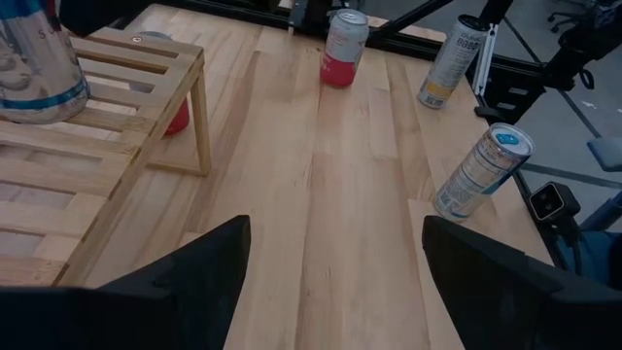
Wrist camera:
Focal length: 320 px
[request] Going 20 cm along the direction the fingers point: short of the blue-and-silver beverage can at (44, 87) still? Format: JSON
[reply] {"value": false}
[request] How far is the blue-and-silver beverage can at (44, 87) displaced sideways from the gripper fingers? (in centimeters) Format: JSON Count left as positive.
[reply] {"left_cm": 17.5}
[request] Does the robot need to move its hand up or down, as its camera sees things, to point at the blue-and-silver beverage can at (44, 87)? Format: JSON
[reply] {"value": "up"}
